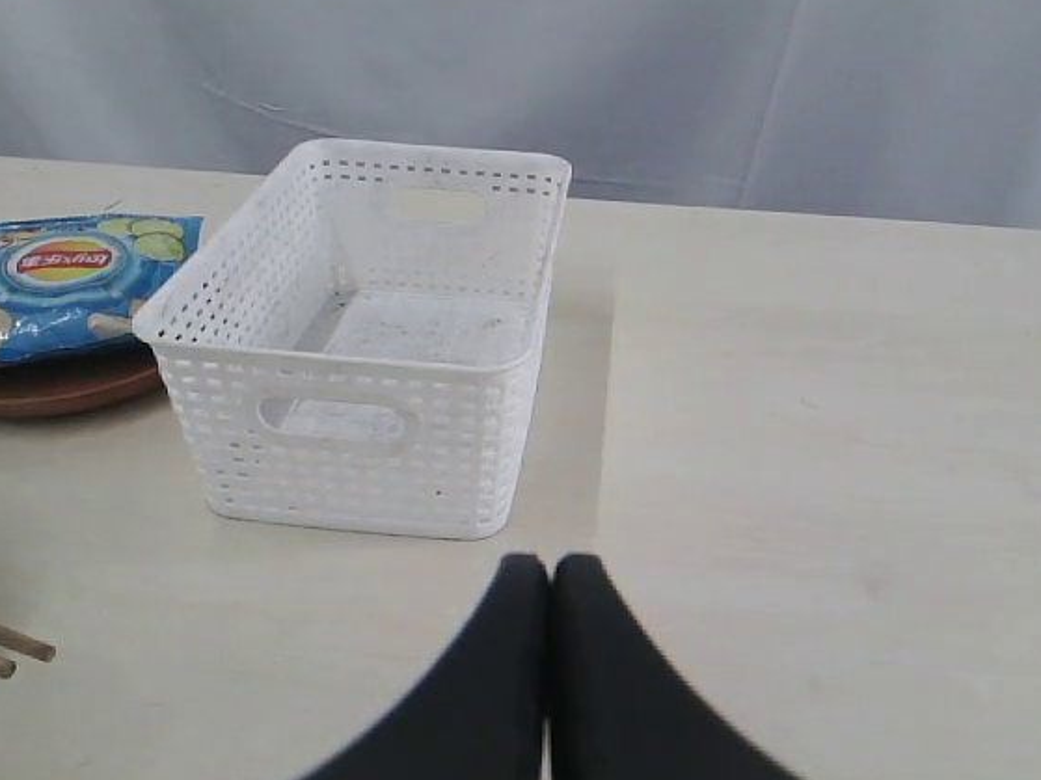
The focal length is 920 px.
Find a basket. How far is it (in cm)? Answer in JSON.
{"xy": [438, 248], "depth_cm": 53.1}
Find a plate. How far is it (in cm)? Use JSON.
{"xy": [73, 384], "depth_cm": 44.5}
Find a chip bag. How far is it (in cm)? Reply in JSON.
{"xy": [49, 285], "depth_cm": 45.3}
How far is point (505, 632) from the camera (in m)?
0.095
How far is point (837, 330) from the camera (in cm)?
52.6
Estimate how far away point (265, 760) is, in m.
0.296
